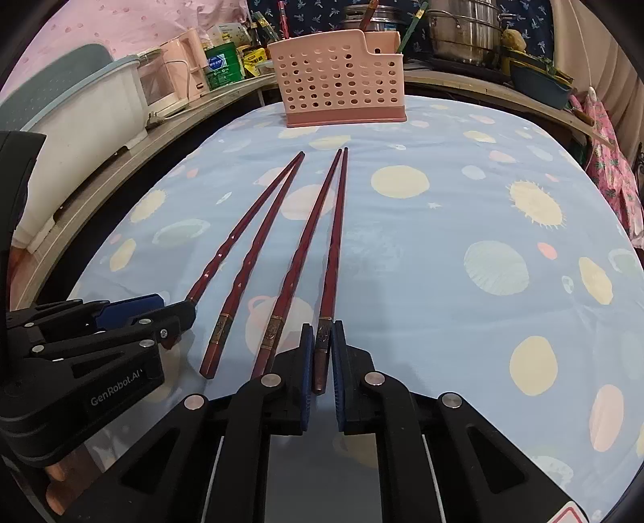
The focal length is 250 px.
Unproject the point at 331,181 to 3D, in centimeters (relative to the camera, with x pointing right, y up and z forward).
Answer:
(0.7, 8.1, 21.7)

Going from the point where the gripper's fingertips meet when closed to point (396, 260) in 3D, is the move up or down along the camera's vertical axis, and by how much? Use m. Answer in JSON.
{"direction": "up", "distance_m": 0.043}

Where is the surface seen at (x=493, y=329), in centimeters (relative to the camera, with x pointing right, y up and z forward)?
(9.3, -3.2, 11.2)

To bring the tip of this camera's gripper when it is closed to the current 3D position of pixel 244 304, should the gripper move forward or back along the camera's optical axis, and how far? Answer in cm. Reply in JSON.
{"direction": "forward", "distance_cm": 2.1}

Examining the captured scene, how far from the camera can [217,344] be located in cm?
13.2

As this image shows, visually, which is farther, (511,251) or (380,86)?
(380,86)

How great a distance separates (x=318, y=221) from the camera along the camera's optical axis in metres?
0.186

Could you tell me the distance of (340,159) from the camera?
0.241m

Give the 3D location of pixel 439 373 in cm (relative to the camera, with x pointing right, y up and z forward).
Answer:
(5.7, -5.1, 10.6)

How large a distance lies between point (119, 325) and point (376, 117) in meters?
0.381

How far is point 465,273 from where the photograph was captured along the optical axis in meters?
0.137

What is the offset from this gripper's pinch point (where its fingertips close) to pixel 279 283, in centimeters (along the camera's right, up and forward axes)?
(-2.9, 2.8, 2.7)

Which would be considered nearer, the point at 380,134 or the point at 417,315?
the point at 417,315

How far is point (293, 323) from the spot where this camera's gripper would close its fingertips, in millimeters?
20

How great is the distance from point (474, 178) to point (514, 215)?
0.057 metres

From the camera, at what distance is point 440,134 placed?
10.34 inches

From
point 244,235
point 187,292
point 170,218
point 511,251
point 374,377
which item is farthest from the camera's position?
point 170,218

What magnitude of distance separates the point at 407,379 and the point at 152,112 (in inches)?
25.85

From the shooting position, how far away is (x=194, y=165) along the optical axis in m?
0.318

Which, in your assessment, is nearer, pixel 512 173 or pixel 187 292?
pixel 187 292

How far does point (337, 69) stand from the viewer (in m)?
0.257

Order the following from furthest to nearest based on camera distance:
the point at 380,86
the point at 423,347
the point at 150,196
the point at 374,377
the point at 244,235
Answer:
the point at 150,196 → the point at 380,86 → the point at 244,235 → the point at 423,347 → the point at 374,377

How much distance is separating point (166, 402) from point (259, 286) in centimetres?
9.9

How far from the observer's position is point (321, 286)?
0.150 metres

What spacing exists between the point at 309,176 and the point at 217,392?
19.9 centimetres

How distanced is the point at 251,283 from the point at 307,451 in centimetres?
10.8

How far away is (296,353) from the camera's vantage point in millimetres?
95
